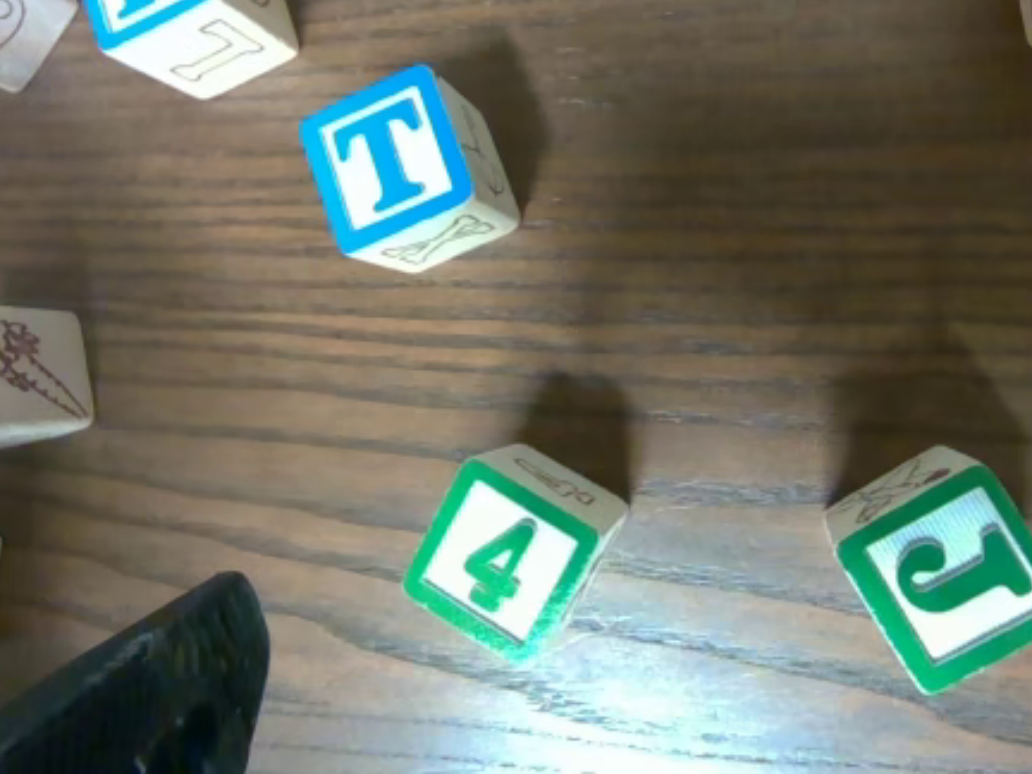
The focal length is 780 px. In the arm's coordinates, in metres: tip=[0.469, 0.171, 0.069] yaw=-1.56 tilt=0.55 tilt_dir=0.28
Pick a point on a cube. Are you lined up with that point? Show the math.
Cube: at (937, 550)
Spot straight below the gripper: (693, 536)
Offset right in the picture: about 0.045 m
Offset up in the picture: about 0.004 m
Picture right, in the arm's axes = (cos(yaw), sin(yaw)) = (cos(-1.56), sin(-1.56)) = (0.011, -1.000)
Picture up, in the arm's axes = (-sin(yaw), cos(yaw)) = (1.000, 0.011)
Move = offset right * picture right + offset up * picture up = 0.045 * (0.011, -1.000) + 0.004 * (1.000, 0.011) = (0.004, -0.045) m
Target = tip + move = (0.469, 0.171) + (0.004, -0.045) = (0.473, 0.126) m
Length of the move = sqrt(0.004^2 + (-0.045)^2) = 0.045 m
Lined up (within 0.02 m)? 0.045 >= 0.02, so no
